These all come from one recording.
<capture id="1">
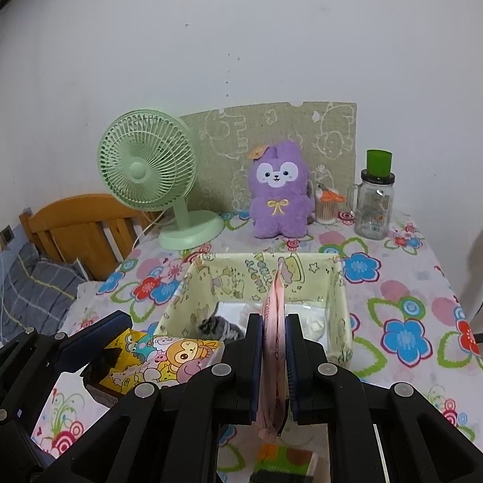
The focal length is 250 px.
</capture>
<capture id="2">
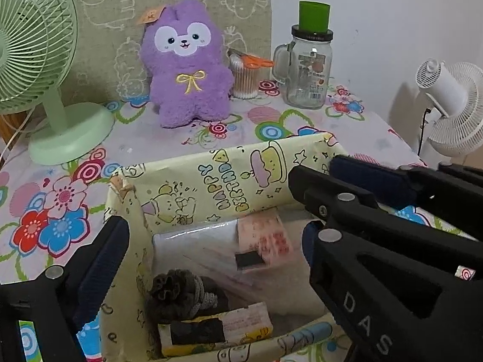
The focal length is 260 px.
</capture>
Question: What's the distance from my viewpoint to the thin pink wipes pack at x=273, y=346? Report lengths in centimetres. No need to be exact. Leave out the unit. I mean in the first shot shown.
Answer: 11

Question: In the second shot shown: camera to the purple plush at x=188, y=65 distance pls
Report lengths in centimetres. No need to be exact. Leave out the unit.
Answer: 39

